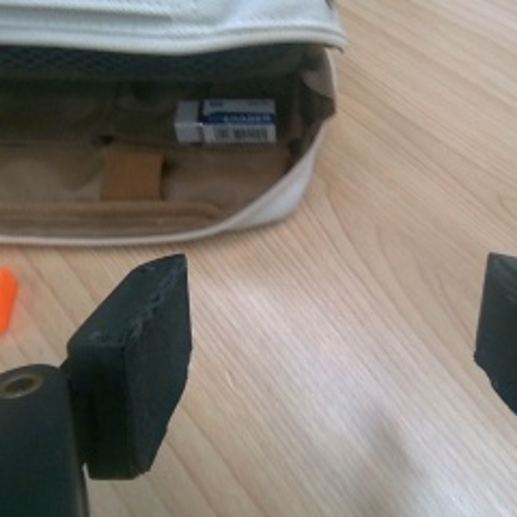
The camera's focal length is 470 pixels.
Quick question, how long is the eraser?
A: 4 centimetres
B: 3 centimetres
A: 4 centimetres
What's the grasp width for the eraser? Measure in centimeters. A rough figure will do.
2 centimetres.
